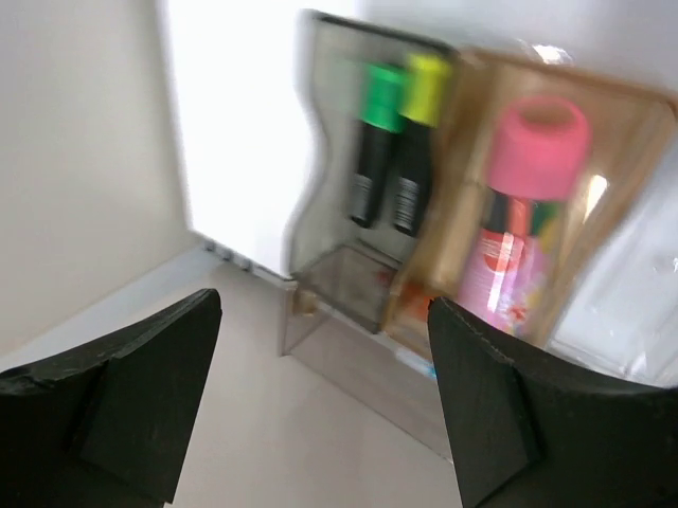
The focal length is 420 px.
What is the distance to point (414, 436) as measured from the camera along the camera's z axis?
316 mm

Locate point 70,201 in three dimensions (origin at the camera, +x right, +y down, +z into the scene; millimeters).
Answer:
(-226, -47, 347)

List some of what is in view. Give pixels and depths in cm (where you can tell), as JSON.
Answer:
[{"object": "pink tube", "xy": [524, 212], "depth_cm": 19.6}, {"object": "clear-plastic box", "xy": [318, 286]}, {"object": "green-ended highlighter", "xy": [376, 148], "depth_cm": 25.8}, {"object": "yellow-ended highlighter", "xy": [415, 148], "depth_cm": 24.0}]

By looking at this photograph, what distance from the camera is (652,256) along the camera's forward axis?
21.0 cm

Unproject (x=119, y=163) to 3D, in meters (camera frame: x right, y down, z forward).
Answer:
(-0.197, -0.085, 0.370)

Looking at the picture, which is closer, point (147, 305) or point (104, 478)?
point (104, 478)

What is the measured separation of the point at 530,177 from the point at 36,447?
0.193 m

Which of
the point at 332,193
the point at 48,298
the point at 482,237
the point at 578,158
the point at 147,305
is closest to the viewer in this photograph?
the point at 578,158

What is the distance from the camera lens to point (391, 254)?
0.302 metres

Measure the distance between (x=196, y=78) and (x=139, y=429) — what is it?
32.9 cm

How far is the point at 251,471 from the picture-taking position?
28.6 centimetres

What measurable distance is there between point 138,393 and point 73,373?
1.9 centimetres

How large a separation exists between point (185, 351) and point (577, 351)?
0.234 m

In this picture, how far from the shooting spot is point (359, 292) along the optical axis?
11.07 inches

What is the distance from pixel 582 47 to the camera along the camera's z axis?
193 millimetres

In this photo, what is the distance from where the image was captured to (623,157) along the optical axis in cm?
19.4

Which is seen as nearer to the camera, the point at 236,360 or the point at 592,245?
the point at 592,245

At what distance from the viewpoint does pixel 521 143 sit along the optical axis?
18.5cm
